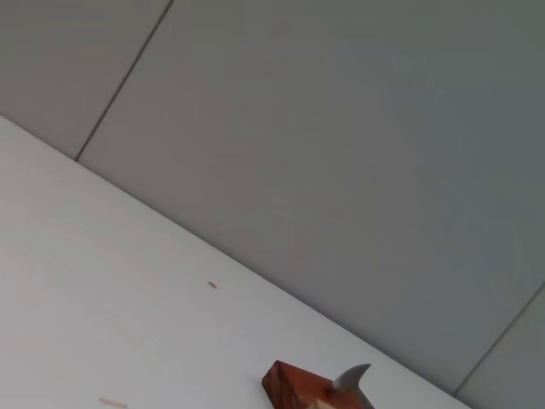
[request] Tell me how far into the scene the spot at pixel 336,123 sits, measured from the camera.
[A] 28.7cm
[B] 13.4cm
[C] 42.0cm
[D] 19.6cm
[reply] [C] 42.0cm
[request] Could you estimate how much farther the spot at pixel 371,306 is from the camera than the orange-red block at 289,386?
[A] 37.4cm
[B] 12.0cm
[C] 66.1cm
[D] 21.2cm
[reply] [D] 21.2cm
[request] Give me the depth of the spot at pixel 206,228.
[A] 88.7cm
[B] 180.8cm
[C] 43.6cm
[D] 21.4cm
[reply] [C] 43.6cm
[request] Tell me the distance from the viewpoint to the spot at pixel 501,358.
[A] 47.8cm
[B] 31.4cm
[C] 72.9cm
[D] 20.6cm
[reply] [A] 47.8cm
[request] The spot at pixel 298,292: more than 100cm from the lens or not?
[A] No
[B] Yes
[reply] [A] No
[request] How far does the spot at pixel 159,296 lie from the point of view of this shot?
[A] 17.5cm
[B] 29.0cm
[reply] [B] 29.0cm
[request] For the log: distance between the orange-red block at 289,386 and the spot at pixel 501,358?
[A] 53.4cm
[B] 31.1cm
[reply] [B] 31.1cm
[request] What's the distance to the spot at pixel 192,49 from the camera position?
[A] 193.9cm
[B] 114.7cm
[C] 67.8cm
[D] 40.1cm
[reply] [D] 40.1cm
